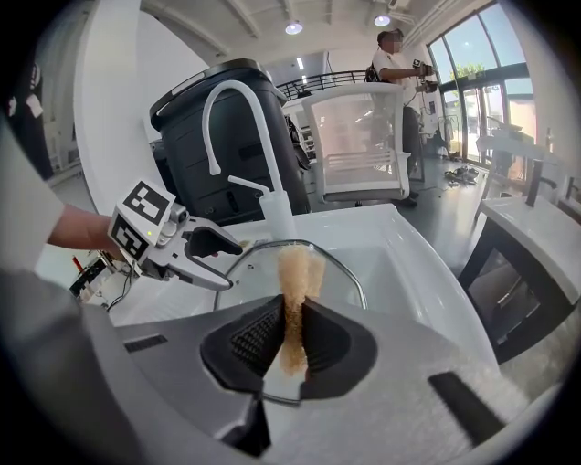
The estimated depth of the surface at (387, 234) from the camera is 24 centimetres.
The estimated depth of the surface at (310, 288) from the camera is 11 centimetres.
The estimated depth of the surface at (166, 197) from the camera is 16 centimetres.
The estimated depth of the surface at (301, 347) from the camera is 10 centimetres.
